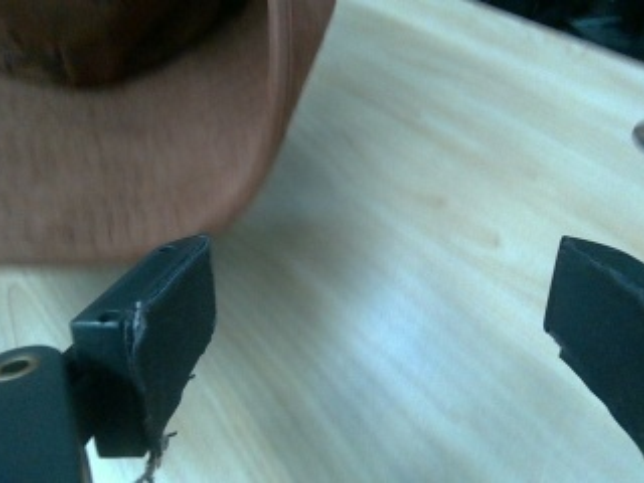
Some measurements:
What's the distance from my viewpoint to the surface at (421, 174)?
From the lens, the surface at (421, 174) is about 28.8 cm away.

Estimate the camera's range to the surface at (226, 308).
The surface at (226, 308) lies at roughly 22.8 cm from the camera.

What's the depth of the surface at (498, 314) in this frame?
The depth of the surface at (498, 314) is 21.7 cm.

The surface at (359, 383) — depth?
Measured from the camera, the surface at (359, 383) is 19.9 cm away.

